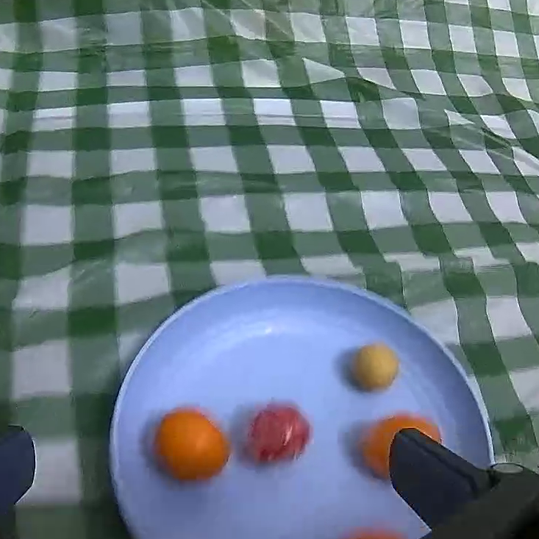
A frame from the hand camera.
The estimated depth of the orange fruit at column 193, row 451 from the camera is 9.7 in.
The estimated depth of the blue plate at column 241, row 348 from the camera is 12.2 in.
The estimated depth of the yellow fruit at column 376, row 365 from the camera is 11.7 in.
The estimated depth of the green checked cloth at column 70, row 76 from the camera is 18.1 in.
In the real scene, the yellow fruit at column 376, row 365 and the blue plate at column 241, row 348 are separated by 3.1 in, point to point.
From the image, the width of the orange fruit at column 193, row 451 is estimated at 1.5 in.
